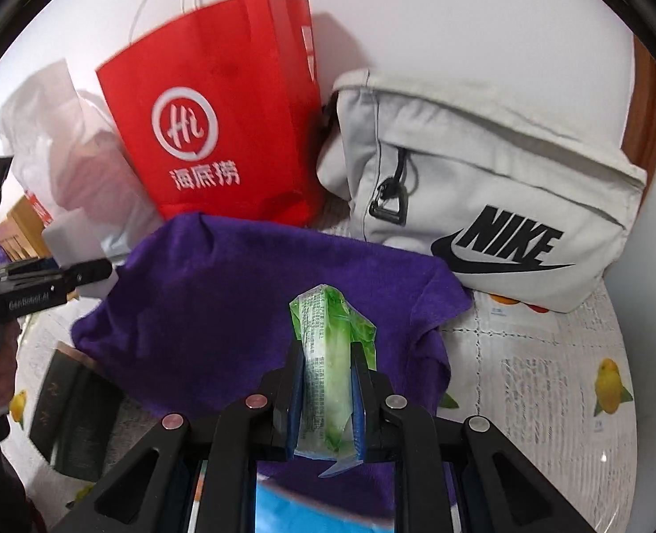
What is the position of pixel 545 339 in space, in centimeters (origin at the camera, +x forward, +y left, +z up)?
(19.9, -21.6, -6.9)

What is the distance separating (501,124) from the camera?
15.2 centimetres

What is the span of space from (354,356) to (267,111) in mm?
215

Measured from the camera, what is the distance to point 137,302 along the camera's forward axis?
0.26m

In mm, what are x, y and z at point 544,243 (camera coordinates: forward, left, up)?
(175, -181, 22)

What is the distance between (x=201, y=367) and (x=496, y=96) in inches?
13.71

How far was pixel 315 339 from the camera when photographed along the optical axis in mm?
109

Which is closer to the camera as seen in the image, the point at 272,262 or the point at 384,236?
the point at 384,236

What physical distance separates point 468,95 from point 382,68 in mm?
154

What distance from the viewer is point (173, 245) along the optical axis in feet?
0.99

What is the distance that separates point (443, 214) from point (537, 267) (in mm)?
103

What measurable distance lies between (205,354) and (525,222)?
0.30 meters

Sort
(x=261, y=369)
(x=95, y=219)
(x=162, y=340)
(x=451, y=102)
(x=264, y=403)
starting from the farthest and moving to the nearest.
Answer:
1. (x=95, y=219)
2. (x=162, y=340)
3. (x=261, y=369)
4. (x=451, y=102)
5. (x=264, y=403)

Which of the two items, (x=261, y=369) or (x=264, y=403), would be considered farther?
(x=261, y=369)

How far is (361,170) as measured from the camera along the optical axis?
0.770 ft

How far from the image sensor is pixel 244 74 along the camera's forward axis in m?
0.18

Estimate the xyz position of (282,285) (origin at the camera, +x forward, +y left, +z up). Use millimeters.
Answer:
(267, 45, -19)

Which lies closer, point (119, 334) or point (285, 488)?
point (285, 488)

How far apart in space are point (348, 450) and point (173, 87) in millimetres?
311

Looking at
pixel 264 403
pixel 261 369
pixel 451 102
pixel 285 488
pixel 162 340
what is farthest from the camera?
pixel 162 340

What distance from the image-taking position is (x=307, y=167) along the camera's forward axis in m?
0.27

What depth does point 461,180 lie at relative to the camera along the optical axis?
7.17 inches

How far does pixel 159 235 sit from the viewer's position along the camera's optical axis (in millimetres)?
298
